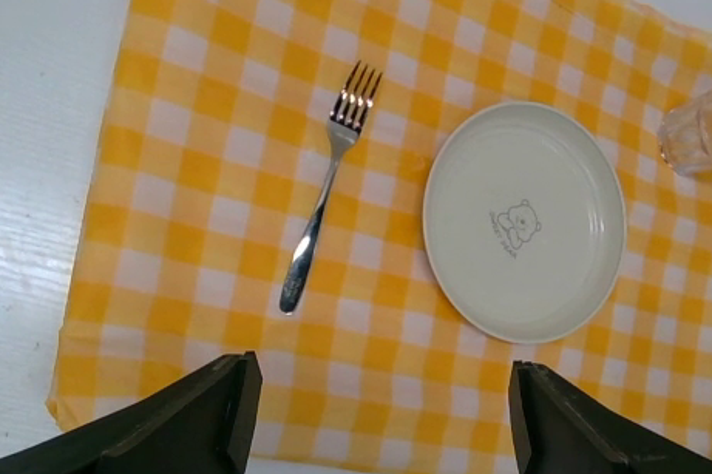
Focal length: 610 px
From the tips of the fingers, how far forward along the approach axis is the plate near (522,210)?
Approx. 30.9 centimetres
Please say if the fabric near (252,25) is on the left or right of the tool.
Left
Which direction and how far sideways to align the fingertips with the plate near (522,210)?
10.4 centimetres to the right
Along the direction of approach, how far does the fabric near (252,25) lie ahead of the tips?
Approx. 33.8 centimetres
